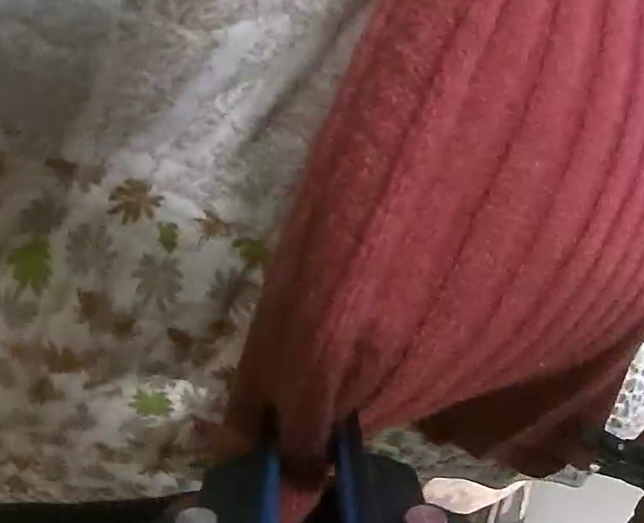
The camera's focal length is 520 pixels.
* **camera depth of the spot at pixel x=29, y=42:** 8.0 cm
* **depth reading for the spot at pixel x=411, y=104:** 10.7 cm
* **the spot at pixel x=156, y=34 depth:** 9.2 cm
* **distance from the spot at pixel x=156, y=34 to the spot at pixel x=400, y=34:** 5.0 cm
